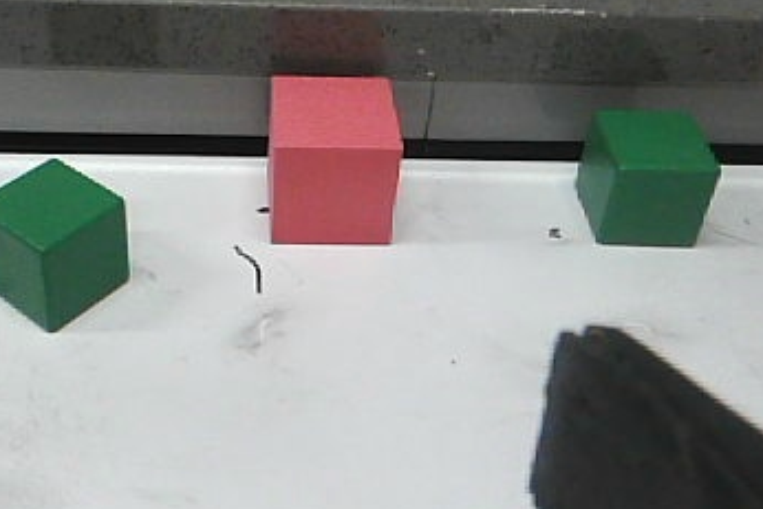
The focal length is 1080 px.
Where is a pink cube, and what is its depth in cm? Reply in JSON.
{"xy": [336, 137], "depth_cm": 50.0}
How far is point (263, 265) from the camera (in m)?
0.52
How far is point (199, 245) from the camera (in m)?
0.53
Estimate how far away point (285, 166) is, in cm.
50.0
